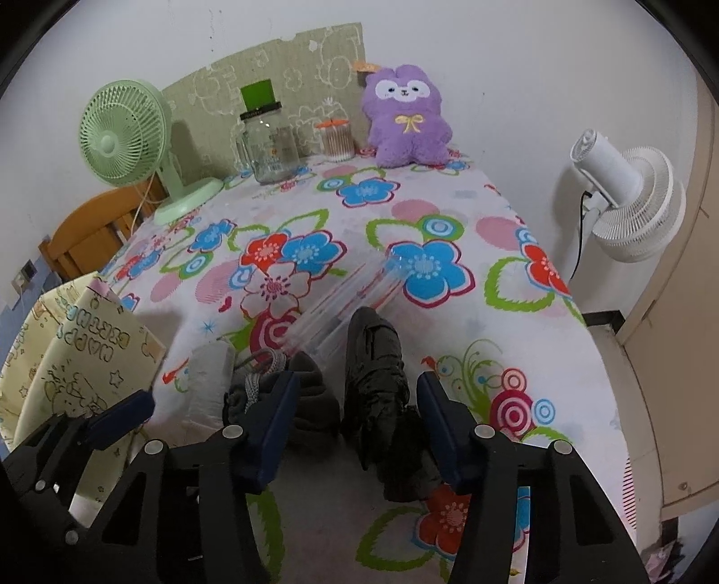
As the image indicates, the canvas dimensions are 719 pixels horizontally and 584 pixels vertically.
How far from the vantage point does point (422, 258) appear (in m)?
0.234

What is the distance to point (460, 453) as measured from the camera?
0.068 metres

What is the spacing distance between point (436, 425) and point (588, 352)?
0.495ft

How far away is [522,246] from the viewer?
0.230 m

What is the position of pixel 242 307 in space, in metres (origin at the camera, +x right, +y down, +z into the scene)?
(-0.100, -0.001, 0.227)

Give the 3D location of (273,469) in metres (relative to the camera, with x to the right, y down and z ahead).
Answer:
(-0.027, 0.051, 0.074)

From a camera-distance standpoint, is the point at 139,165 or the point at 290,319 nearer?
the point at 290,319

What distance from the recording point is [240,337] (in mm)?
204

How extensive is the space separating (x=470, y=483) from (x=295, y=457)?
0.349 ft

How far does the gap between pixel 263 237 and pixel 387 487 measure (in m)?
0.289

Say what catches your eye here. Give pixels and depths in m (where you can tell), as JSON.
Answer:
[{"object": "dark rolled sock", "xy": [382, 391], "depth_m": 0.109}, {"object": "white fan", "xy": [629, 198]}, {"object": "clear plastic pouch", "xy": [355, 297]}]

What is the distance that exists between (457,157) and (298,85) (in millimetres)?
342

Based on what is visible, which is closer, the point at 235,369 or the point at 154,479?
the point at 154,479

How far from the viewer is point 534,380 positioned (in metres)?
0.143

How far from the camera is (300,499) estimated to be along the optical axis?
0.392ft

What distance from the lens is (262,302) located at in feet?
0.749

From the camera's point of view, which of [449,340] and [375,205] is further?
[375,205]

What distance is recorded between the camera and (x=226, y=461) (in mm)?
62
